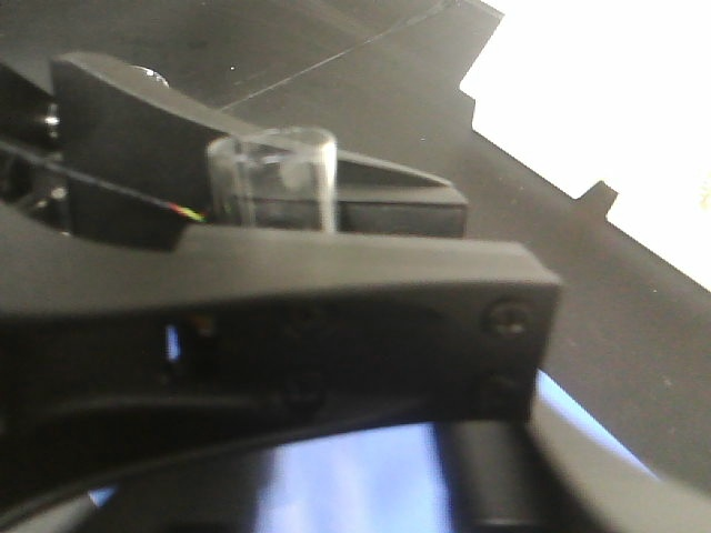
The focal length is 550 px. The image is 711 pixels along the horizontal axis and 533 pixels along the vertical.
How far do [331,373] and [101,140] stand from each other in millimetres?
77

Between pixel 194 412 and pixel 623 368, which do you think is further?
pixel 623 368

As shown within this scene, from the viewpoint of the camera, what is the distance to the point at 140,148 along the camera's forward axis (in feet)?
0.361

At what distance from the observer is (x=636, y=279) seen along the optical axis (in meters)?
0.475

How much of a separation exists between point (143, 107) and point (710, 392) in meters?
0.449

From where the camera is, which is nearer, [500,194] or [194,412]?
[194,412]

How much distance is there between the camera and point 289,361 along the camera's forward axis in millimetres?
65

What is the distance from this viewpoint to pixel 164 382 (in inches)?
2.52

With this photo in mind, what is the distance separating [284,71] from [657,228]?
40.6 centimetres

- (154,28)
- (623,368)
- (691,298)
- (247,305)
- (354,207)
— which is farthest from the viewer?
(154,28)

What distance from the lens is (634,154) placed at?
450 mm

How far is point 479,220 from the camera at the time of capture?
50.0cm

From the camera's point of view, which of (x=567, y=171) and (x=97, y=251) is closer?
(x=97, y=251)

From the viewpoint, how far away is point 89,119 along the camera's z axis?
113 mm

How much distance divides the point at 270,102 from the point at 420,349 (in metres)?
0.548

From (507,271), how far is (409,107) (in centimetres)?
55.5

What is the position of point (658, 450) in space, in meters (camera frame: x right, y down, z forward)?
(0.205, 0.134, 0.376)

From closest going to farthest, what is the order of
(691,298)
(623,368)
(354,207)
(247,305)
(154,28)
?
(247,305), (354,207), (623,368), (691,298), (154,28)

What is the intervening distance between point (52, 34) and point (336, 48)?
31.5 cm

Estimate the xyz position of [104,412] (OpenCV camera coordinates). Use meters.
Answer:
(-0.029, 0.018, 0.063)

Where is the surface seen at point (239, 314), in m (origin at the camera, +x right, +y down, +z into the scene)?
(-0.013, 0.007, 0.062)

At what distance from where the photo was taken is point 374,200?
102mm

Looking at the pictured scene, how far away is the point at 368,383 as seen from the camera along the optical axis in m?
0.068
